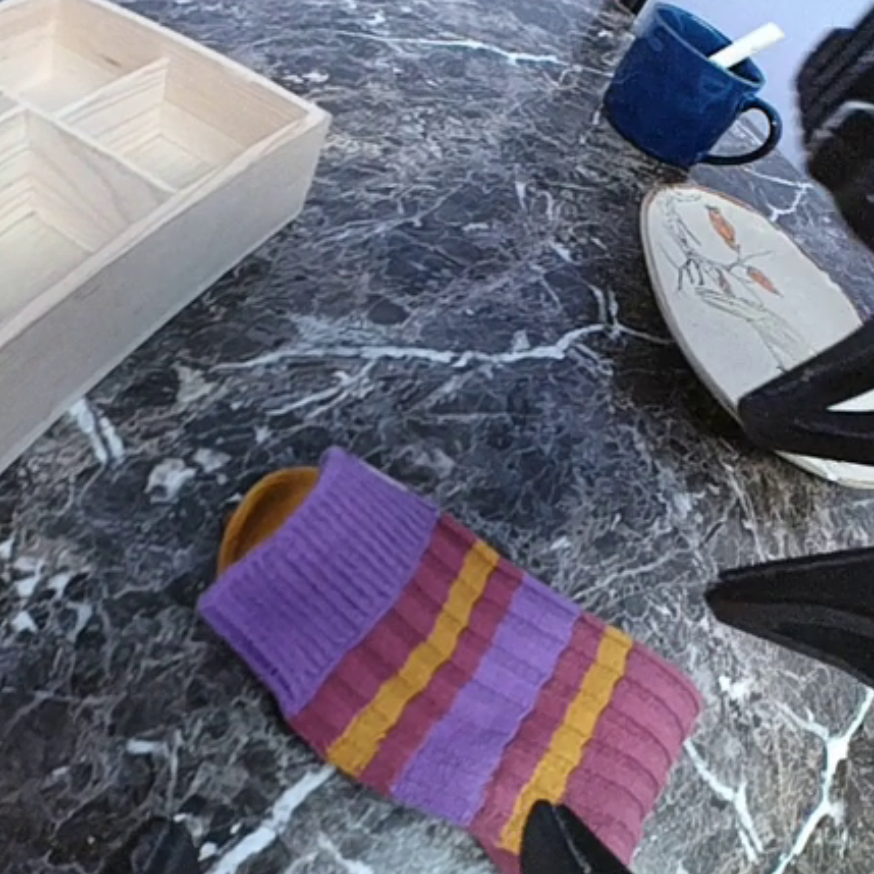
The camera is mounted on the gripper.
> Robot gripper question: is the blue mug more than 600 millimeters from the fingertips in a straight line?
no
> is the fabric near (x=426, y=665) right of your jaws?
yes
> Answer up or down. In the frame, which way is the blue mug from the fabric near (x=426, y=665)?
up
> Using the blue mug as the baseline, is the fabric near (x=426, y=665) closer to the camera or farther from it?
closer
